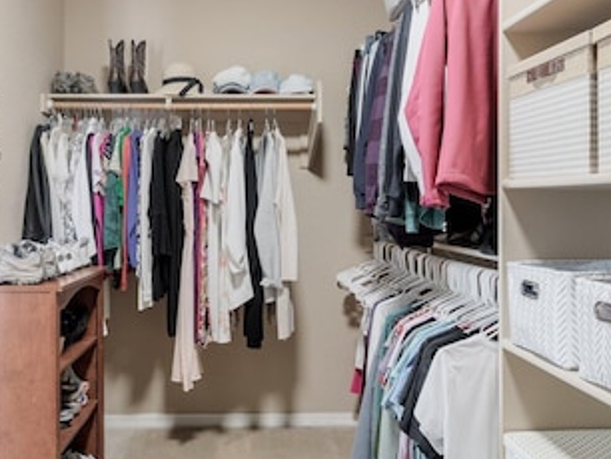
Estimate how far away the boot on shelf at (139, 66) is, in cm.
293.0
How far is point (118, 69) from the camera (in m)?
2.908
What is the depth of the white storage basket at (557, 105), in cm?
123.7
